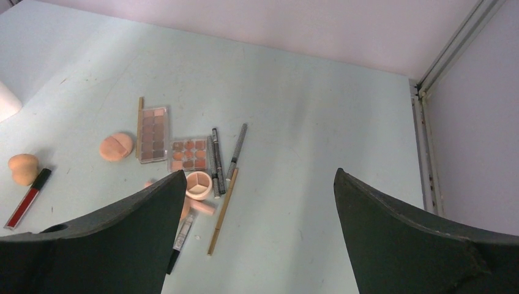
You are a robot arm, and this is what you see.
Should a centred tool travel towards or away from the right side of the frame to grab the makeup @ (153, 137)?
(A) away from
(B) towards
(A)
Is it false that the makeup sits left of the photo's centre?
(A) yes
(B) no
(B)
